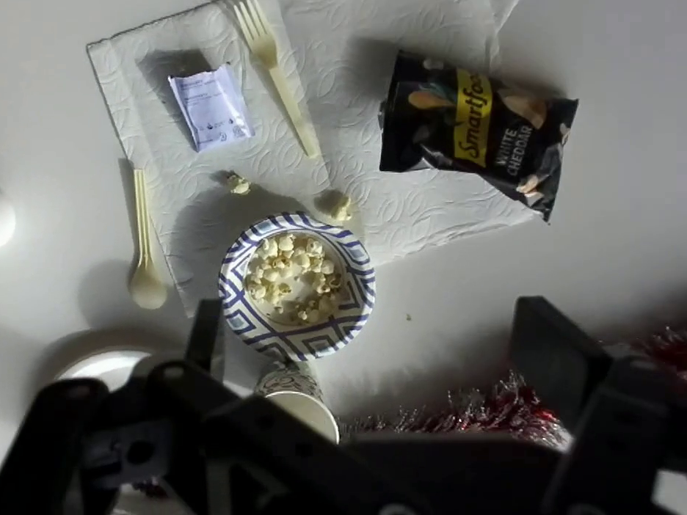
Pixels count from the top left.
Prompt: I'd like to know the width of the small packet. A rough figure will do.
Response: 0.06 metres

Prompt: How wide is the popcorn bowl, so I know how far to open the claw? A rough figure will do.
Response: 0.15 metres

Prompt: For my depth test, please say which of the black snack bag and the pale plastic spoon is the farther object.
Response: the pale plastic spoon

